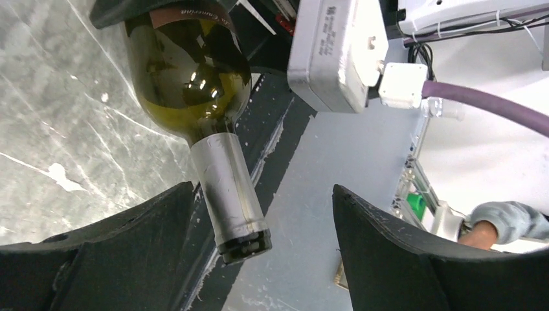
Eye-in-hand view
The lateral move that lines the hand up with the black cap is 0.5 centimeters to the left.
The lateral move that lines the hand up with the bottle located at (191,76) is 4.0 centimeters to the left.
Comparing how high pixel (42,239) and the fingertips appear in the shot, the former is lower.
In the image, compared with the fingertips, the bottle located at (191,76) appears higher.
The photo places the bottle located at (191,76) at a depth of 15.5 centimeters.
